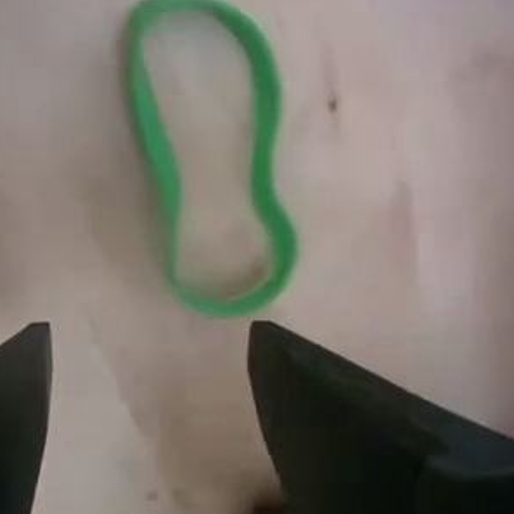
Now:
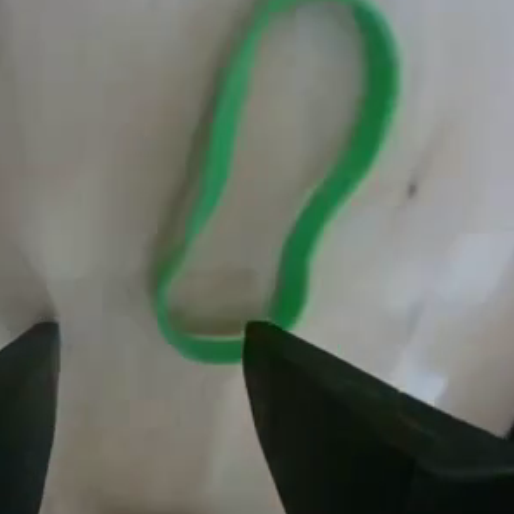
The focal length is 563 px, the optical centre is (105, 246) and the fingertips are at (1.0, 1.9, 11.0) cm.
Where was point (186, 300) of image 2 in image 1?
[202, 270]
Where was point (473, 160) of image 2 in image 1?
[368, 61]
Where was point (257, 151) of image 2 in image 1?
[189, 135]
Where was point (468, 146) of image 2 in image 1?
[356, 53]
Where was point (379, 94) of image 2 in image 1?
[262, 62]
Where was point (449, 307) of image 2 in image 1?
[429, 176]
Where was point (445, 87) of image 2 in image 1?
[308, 24]
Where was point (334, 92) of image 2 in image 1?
[224, 73]
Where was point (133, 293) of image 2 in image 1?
[155, 284]
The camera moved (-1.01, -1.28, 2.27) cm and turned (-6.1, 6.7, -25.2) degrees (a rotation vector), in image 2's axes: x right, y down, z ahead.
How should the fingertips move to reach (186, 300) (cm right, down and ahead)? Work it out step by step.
In image 1: (202, 270)
Lens distortion: small
Corrected for the turn = (202, 270) rotated by (6.1, -6.7, 25.2) degrees = (131, 236)
Disparity in y = 236 - 300 = -64 px
Pixels from centre = 236 - 246 = -10 px
Depth = (focal length * move down - pixels from centre * move ahead) / disparity = (563 * (-1.28) - (-10) * 2.27) / (-64) = (-720.64 - (-22.7)) / (-64) = -697.94 / (-64) = 10.9 cm
Right of the camera = (x - centre x) * depth / focal length = (186 - 105) * 10.9 / 563 = 1.6 cm
Down from the camera = (y - centre y) * depth / focal length = (300 - 246) * 10.9 / 563 = 1.0 cm
Offset = (right, down, depth) - fingertips = (1.6, 1.0, 10.9) - (1.0, 1.9, 11.0) = (0.6, -0.9, -0.1) cm
Between the fingers? yes
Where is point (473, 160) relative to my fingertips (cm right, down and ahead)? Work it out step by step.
In image 1: (368, 61)
Lens distortion: small
Corrected for the turn = (368, 61) rotated by (6.1, -6.7, 25.2) degrees = (364, 121)
Disparity in x = 364 - 473 = -109 px
Pixels from centre = 364 - 105 = 259 px
Depth = (focal length * move right - pixels from centre * move ahead) / disparity = (563 * (-1.01) - 259 * 2.27) / (-109) = (-568.63 - 587.93) / (-109) = -1156.56 / (-109) = 10.6 cm
Right of the camera = (x - centre x) * depth / focal length = (473 - 105) * 10.6 / 563 = 6.9 cm
Down from the camera = (y - centre y) * depth / focal length = (160 - 246) * 10.6 / 563 = -1.6 cm
Offset = (right, down, depth) - fingertips = (6.9, -1.6, 10.6) - (1.0, 1.9, 11.0) = (5.9, -3.5, -0.4) cm
Between the fingers? no
